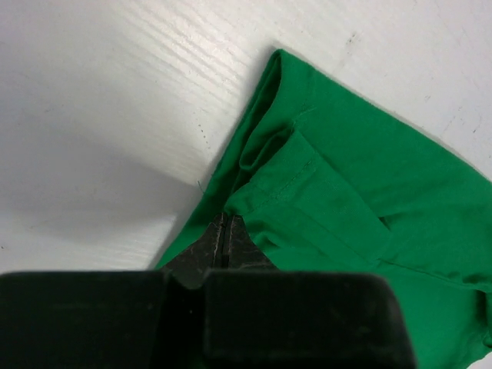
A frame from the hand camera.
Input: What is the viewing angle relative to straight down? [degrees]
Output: 37
